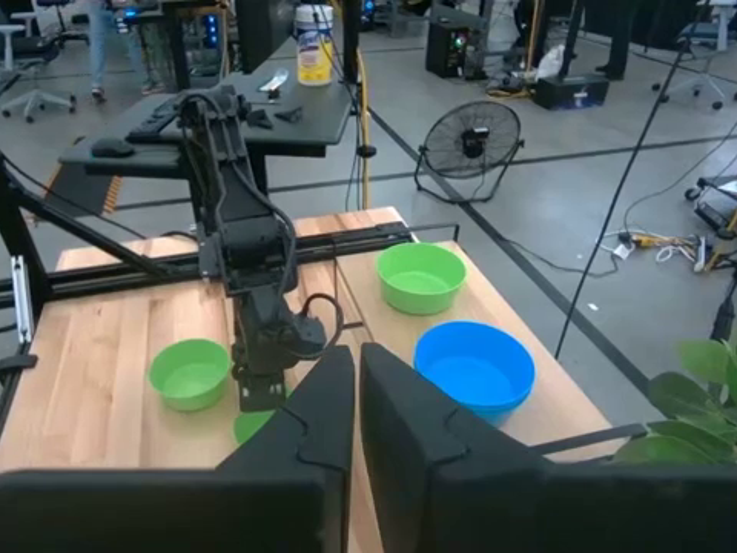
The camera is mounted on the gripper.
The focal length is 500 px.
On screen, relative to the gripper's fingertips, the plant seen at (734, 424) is lower.
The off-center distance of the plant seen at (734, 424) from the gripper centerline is 212 millimeters right.
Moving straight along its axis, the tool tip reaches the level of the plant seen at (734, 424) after 120 millimeters.
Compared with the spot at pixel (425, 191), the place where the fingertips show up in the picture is lower.
